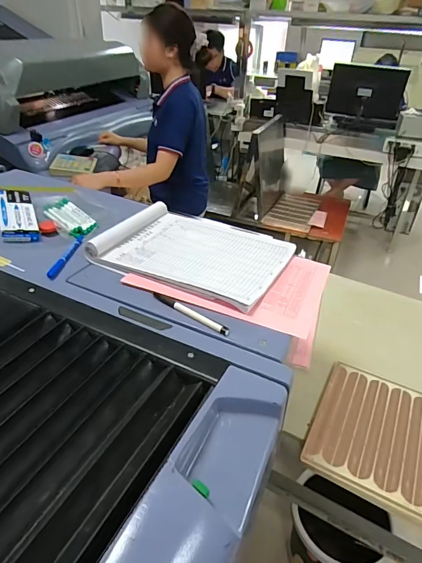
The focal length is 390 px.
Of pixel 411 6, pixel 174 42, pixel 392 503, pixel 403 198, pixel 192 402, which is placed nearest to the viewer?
pixel 192 402

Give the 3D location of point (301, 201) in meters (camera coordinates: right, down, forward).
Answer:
(0.625, -0.554, 2.659)

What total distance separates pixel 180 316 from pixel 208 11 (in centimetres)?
259.4

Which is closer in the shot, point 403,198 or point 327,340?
point 327,340

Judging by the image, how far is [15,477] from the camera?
0.362 meters

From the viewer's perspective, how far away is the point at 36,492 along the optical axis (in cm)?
35.7

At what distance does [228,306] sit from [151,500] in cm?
27.5

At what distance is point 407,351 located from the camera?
874mm

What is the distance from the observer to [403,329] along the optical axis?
911 millimetres

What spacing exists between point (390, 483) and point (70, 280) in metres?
0.583

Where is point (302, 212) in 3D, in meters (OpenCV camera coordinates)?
(0.591, -0.443, 2.482)

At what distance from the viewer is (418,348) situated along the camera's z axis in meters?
0.878

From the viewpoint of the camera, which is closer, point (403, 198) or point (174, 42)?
point (174, 42)

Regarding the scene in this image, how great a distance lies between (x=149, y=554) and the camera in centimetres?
32.7

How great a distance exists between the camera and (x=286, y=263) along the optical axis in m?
0.670

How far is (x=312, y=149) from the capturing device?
2.649 metres

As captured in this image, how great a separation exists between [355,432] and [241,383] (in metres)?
0.321

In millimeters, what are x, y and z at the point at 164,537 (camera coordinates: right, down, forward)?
(-41, 225, 339)

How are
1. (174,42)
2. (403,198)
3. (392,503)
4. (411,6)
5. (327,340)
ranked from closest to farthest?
(392,503) → (327,340) → (174,42) → (411,6) → (403,198)

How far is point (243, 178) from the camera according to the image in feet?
7.747

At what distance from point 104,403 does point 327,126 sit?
8.869ft

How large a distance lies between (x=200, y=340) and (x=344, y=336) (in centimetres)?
50.8

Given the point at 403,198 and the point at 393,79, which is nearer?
the point at 393,79
